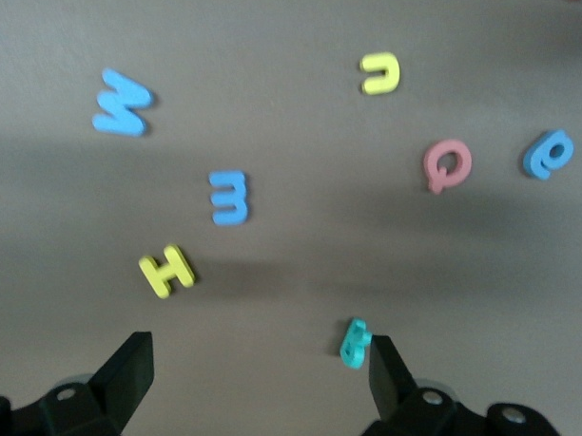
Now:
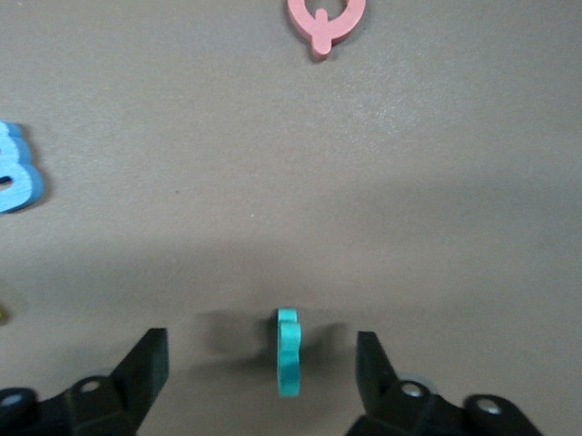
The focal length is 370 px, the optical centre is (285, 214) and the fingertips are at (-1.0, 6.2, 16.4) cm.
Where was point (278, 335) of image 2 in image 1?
[347, 331]
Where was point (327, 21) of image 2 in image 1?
[445, 176]
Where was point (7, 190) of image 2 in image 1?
[231, 214]
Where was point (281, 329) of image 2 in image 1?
[351, 329]
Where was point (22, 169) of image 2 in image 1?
[244, 204]
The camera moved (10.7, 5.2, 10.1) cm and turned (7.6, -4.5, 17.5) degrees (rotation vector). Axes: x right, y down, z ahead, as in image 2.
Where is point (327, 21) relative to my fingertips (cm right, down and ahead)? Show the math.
Match in image 1: (445, 176)
Lens distortion: small
Corrected for the turn = (445, 176) rotated by (-7.6, 4.5, -17.5) degrees = (466, 172)
Parallax in y = 172 - 21 = 151 px
Pixels from centre = 172 - 214 = -42 px
Depth = (focal length * move down - pixels from centre * move ahead) / parallax = (370 * 5.2 - (-42) * 10.1) / 151 = (1924 - (-424.2)) / 151 = 2348.2 / 151 = 15.6 cm
Right of the camera = (x - centre x) * depth / focal length = (327 - 285) * 15.6 / 370 = 1.8 cm
Down from the camera = (y - centre y) * depth / focal length = (21 - 214) * 15.6 / 370 = -8.1 cm
From the fingertips = (right, down, depth) - fingertips = (1.8, -8.1, 15.6) - (-1.0, 6.2, 16.4) = (2.8, -14.3, -0.8) cm
Between the fingers? no
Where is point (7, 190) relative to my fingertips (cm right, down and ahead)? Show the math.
Match in image 1: (231, 214)
Lens distortion: small
Corrected for the turn = (231, 214) rotated by (-7.6, 4.5, -17.5) degrees = (270, 274)
Parallax in x = 270 - 7 = 263 px
Pixels from centre = 270 - 285 = -15 px
Depth = (focal length * move right - pixels from centre * move ahead) / parallax = (370 * 10.7 - (-15) * 10.1) / 263 = (3959 - (-151.5)) / 263 = 4110.5 / 263 = 15.6 cm
Right of the camera: about -11.9 cm
Down from the camera: about -1.0 cm
From the fingertips = (right, down, depth) - fingertips = (-11.9, -1.0, 15.6) - (-1.0, 6.2, 16.4) = (-10.9, -7.2, -0.8) cm
Between the fingers? no
